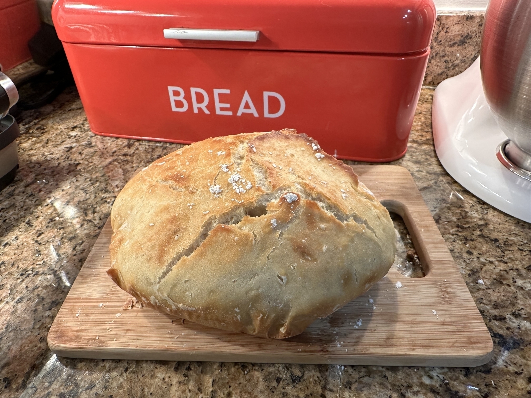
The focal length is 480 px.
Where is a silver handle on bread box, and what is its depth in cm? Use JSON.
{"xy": [211, 35], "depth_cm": 50.8}
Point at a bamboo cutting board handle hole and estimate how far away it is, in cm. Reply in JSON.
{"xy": [414, 230], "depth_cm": 48.2}
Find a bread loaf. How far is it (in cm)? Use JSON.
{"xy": [250, 233], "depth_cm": 37.0}
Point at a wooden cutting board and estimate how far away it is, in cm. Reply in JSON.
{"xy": [328, 340], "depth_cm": 38.7}
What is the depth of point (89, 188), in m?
0.57
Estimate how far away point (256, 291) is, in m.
0.36
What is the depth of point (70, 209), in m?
0.54
